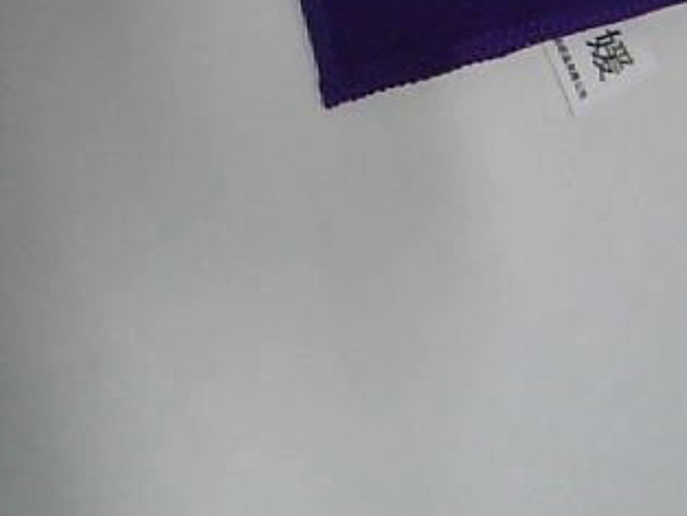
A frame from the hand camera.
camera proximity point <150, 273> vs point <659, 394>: point <150, 273>
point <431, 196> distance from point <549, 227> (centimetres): 3.1
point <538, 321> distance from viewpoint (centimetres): 25.7
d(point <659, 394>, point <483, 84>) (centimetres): 8.8
